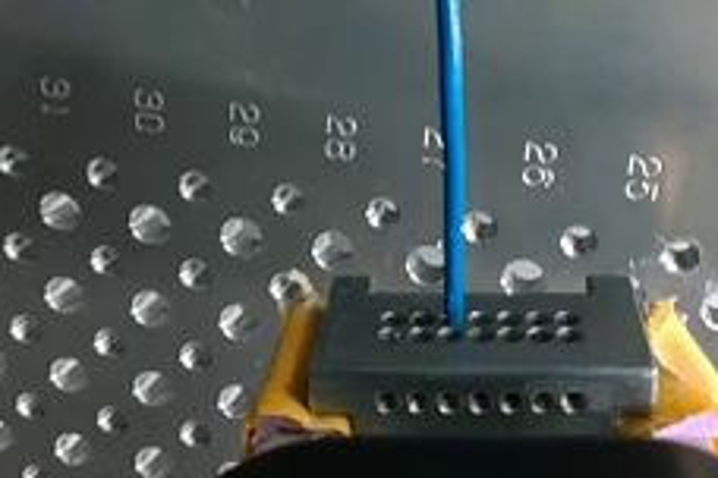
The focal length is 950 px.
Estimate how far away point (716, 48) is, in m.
0.17
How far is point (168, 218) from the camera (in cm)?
20.0
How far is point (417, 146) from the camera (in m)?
0.19
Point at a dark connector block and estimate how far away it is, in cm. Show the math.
Position in the image: (540, 372)
Endpoints: (316, 356), (650, 356)
Apparent size = 650 − 316 = 334 px
Real size ≈ 3.9 cm
Depth = focal length × real size ÷ apparent size = 950 × 3.9 ÷ 334 = 11.1 cm
